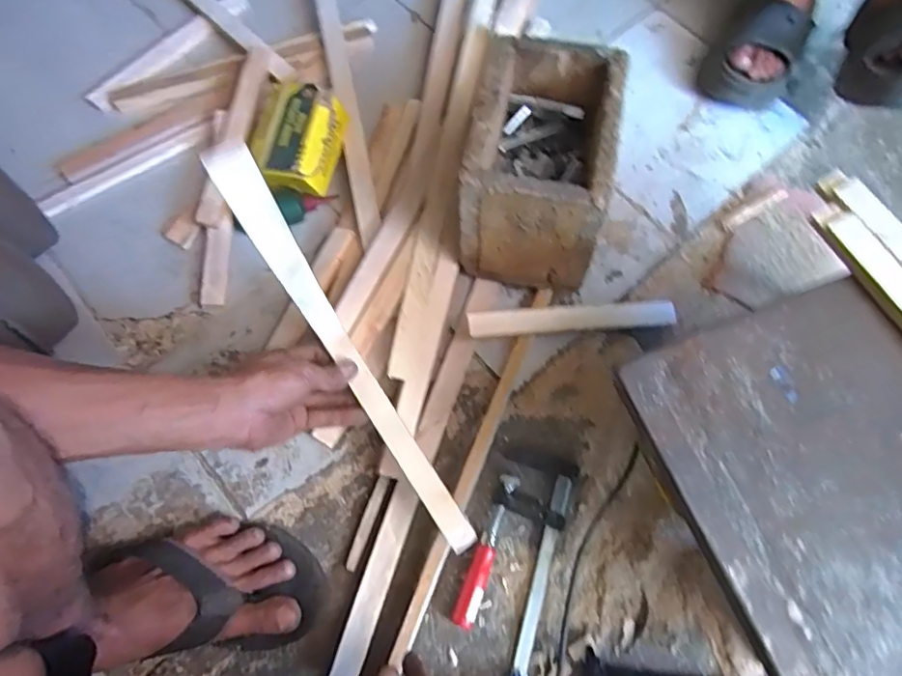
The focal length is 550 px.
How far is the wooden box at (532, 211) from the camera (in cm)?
59.0
